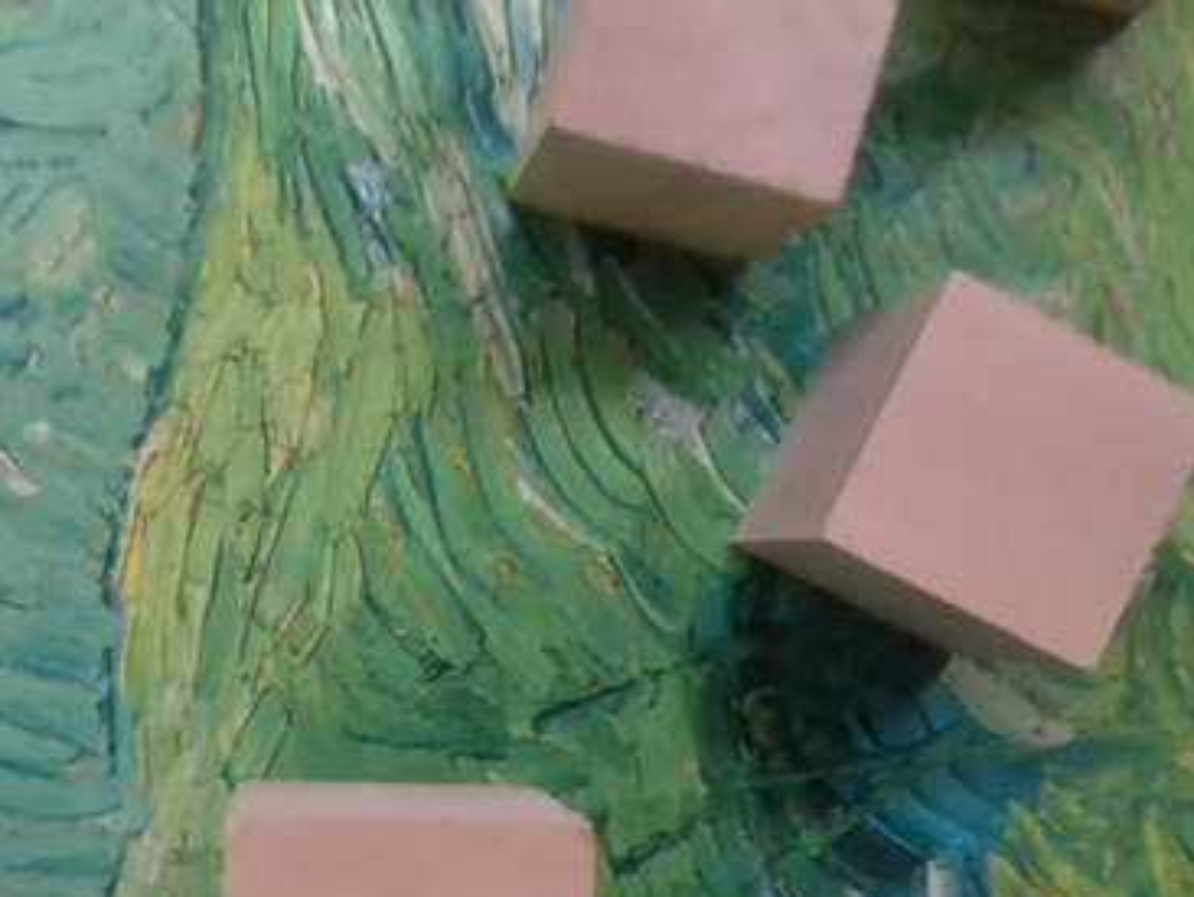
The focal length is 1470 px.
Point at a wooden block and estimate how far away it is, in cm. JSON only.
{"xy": [699, 109], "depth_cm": 27.8}
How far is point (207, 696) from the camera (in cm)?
33.0
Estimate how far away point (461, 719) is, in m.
0.334
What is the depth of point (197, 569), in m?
0.329
